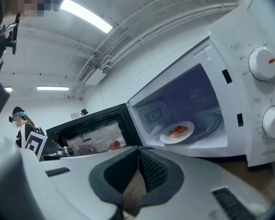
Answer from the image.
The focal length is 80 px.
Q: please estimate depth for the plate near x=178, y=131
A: 9.8 in
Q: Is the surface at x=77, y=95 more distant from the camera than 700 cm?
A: No
